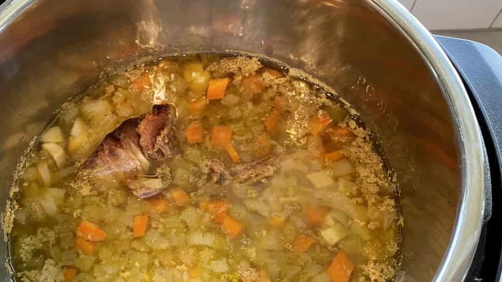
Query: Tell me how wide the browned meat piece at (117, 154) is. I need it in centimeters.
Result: ~3.6 cm
